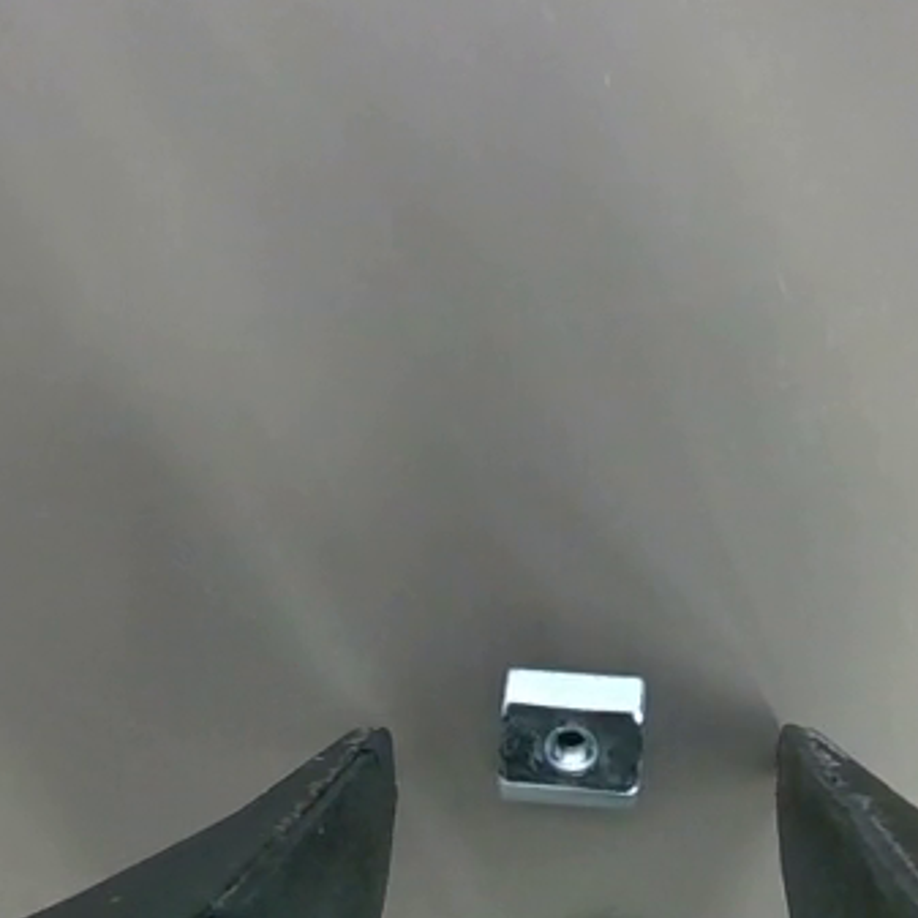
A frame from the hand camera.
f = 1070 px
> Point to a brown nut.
I can't see the brown nut here.
